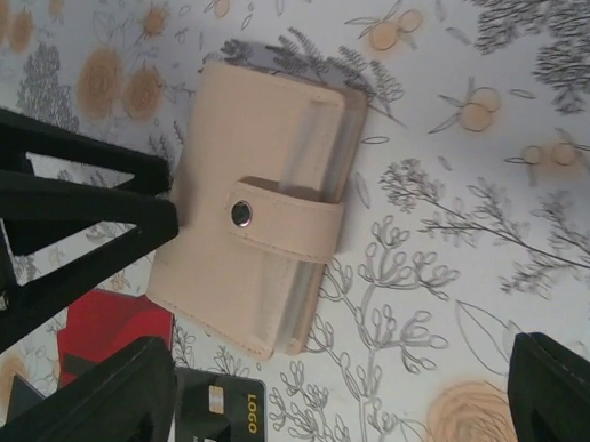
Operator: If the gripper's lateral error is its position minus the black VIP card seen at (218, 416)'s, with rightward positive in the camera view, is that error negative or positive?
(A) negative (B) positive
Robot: (B)
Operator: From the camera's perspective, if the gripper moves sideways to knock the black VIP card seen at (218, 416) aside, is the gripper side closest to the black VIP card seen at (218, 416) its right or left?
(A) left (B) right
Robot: (A)
